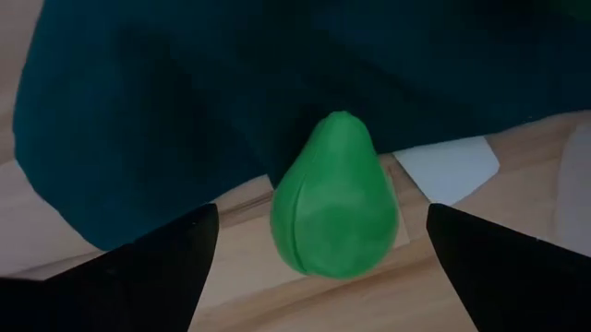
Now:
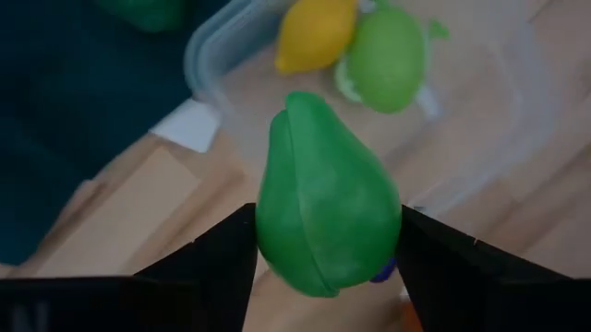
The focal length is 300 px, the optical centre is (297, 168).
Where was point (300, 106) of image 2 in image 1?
moved
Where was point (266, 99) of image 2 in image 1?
[563, 172]
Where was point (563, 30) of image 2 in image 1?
out of view
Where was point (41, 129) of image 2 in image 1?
[261, 93]
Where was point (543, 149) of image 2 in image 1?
out of view
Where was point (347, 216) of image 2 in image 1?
moved
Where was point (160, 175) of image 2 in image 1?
hidden
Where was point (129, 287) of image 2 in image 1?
on the gripper
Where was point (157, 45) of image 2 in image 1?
[489, 32]
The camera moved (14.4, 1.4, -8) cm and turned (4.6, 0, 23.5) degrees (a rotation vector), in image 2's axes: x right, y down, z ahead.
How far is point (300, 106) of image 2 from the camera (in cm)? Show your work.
Match in image 1: it moved, so can't triangulate
Depth by eye: about 8.7 cm
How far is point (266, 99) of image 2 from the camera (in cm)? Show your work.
Match in image 1: (563, 172)
Lens distortion: small
Corrected for the turn = (563, 172) rotated by (-4.6, 0, -23.5) degrees = (545, 90)
Parallax in x = 545 - 266 = 279 px
Pixels from centre = 545 - 297 = 248 px
Depth = (focal length * move right - pixels from centre * move ahead) / parallax = (300 * 14.4 - 248 * (-8)) / 279 = (4320 - (-1984)) / 279 = 6304 / 279 = 22.6 cm
